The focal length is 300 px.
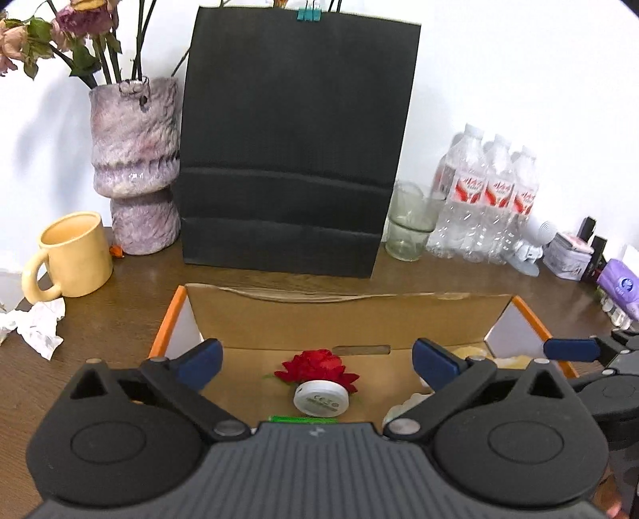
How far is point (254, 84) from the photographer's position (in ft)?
0.90

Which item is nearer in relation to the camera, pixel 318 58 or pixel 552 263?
pixel 318 58

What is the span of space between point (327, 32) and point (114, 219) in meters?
0.37

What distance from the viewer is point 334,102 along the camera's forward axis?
11.32 inches

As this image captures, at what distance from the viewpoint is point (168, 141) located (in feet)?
1.05

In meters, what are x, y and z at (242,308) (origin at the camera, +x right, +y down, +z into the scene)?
(-0.064, 0.035, 0.243)

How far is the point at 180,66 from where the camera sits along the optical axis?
0.31m

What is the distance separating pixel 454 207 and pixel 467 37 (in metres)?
0.29

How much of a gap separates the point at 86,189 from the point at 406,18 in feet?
1.99

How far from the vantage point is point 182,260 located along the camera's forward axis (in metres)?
0.38

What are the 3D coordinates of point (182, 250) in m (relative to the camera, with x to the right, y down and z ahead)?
(-0.179, -0.022, 0.364)

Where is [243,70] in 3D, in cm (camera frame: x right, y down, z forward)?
(-8.1, -21.2, 26.6)

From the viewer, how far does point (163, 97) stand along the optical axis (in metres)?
0.28

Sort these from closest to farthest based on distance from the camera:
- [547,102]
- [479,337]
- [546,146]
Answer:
[479,337] < [547,102] < [546,146]

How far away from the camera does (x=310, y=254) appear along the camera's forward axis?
380 mm

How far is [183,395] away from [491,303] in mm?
297

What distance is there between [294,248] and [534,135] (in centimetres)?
48.4

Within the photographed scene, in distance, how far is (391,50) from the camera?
251mm

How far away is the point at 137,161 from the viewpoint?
297mm

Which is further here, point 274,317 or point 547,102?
point 547,102

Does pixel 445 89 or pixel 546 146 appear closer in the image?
pixel 445 89

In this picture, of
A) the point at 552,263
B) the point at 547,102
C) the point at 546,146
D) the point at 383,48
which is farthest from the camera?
the point at 552,263

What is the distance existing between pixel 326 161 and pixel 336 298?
0.16 meters
